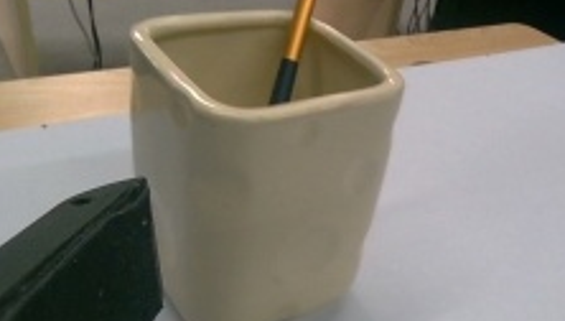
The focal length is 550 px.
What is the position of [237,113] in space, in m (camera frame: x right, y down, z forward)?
(-0.012, -0.014, 0.168)

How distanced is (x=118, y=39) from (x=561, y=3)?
1465mm

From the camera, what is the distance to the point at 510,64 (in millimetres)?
524

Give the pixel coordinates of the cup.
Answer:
(260, 179)

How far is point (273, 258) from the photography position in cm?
20.3

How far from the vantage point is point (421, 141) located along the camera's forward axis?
0.38 m

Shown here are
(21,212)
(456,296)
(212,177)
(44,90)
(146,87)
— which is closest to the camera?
(212,177)

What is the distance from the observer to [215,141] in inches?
6.80

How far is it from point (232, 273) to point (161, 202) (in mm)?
40

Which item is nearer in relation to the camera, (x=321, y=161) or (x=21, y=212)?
(x=321, y=161)

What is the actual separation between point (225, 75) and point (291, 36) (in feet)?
0.10

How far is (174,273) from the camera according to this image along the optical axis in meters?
0.22

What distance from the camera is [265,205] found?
186 millimetres

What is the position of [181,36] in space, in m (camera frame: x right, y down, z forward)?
(-0.037, -0.047, 0.224)

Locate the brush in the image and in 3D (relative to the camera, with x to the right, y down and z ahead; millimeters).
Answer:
[301, 26], at (9, -56, 239)

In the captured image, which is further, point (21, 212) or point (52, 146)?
point (52, 146)

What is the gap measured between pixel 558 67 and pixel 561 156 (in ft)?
0.62

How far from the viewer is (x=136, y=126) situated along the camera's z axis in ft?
0.73

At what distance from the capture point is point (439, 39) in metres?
0.62
